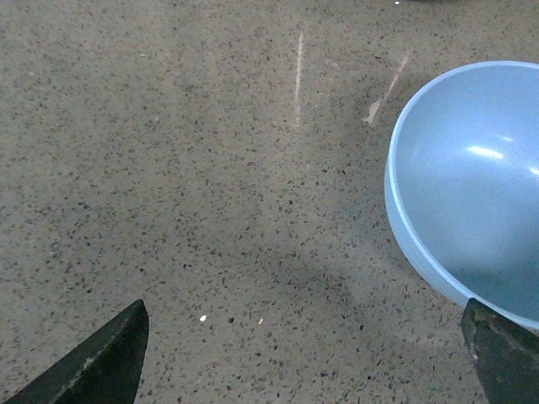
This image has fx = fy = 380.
In this picture, how far from the camera is the blue bowl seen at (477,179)? Approx. 22.7 centimeters
gripper to the blue bowl: go left or go right? Right
